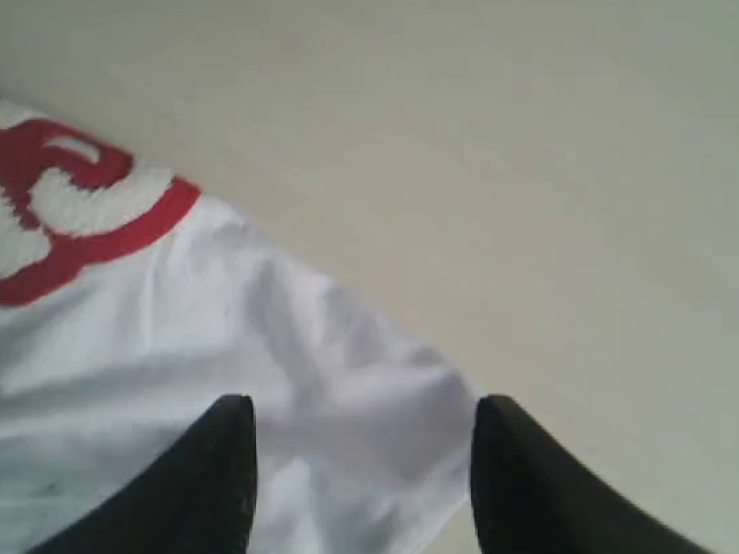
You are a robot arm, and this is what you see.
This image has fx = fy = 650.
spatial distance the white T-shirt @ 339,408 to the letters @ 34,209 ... 13.9 centimeters.
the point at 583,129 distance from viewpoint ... 32.0 centimeters.
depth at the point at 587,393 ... 28.9 centimeters.
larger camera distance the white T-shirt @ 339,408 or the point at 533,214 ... The point at 533,214.
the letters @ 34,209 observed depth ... 24.4 centimeters.
